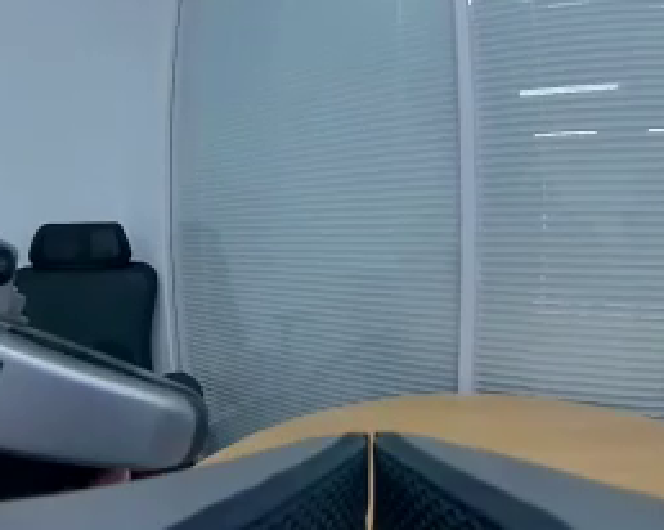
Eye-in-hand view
Of the two, the spot at pixel column 510, row 415 and the spot at pixel column 222, row 227, the farther is the spot at pixel column 222, row 227.
The spot at pixel column 238, row 343 appears at a camera distance of 128.6 cm.
Between the spot at pixel column 618, row 348 and the spot at pixel column 382, row 371, the object deeper in the scene is the spot at pixel column 382, row 371.
In camera coordinates, the spot at pixel column 32, row 201 has a depth of 119.5 cm.
The depth of the spot at pixel column 142, row 57 is 140.7 cm.
distance from the spot at pixel column 32, row 201 to the spot at pixel column 618, row 348 is roughly 178.9 cm
The estimated distance from the spot at pixel column 222, row 227 to the spot at pixel column 238, row 343 is 38.7 cm.
The spot at pixel column 510, row 415 lies at a distance from the spot at pixel column 382, row 371 of about 37.0 cm.
